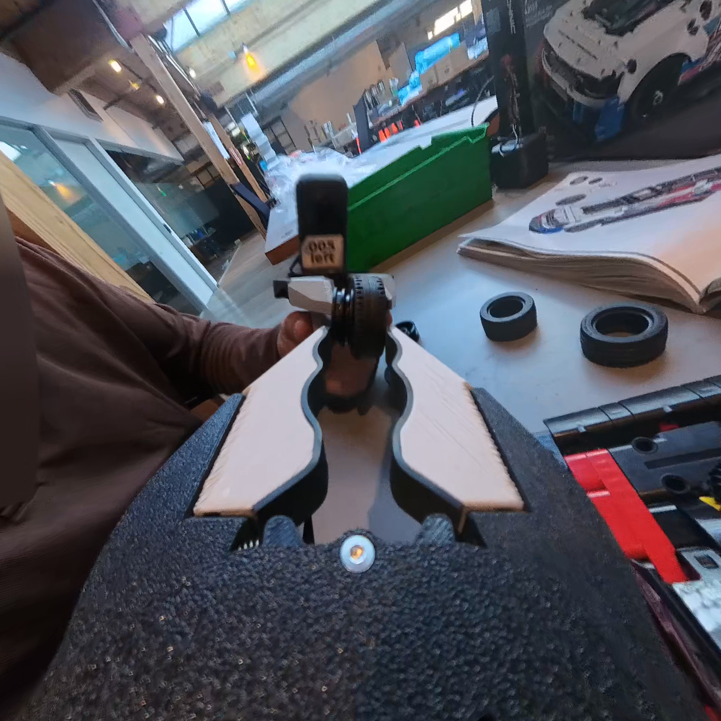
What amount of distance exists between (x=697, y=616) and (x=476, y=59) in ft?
11.20

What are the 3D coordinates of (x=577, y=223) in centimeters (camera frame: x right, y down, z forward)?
(22.0, -13.8, 30.7)

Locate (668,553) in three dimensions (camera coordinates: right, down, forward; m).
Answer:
(0.098, 0.062, 0.096)

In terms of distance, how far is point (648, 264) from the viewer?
20.7 centimetres

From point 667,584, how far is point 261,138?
14.763 feet

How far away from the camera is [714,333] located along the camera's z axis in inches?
7.30

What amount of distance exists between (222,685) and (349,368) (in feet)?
0.73

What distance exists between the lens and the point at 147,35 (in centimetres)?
372.1

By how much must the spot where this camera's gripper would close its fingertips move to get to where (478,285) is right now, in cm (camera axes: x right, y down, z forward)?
(13.3, -7.0, 18.6)

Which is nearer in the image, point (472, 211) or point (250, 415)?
point (250, 415)

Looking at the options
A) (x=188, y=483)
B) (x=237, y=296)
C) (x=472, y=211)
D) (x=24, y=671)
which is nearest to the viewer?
(x=188, y=483)

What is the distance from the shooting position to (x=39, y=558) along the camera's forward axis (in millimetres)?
194

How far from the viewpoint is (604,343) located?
19.1 cm

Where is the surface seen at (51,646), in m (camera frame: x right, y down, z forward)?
(-0.194, 0.180, 0.190)

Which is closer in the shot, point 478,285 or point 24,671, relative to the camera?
point 24,671

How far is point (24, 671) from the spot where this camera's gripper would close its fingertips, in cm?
28.2

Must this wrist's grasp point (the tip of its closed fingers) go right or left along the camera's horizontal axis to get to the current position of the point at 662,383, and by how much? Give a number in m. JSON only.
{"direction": "right", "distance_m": 0.179}

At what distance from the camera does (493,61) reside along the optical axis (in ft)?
1.56

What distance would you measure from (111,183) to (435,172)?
4965 mm

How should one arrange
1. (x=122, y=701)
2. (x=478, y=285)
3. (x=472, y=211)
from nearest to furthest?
1. (x=122, y=701)
2. (x=478, y=285)
3. (x=472, y=211)

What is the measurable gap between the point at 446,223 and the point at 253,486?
0.54 metres

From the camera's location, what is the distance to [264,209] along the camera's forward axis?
3.05 m

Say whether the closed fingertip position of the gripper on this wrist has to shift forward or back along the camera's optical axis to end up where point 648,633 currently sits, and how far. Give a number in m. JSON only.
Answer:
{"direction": "back", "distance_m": 0.107}

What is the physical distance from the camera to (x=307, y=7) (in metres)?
4.70

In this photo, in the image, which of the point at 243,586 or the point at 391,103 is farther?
the point at 391,103

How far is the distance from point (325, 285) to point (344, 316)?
0.03 metres

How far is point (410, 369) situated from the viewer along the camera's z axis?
0.344 ft
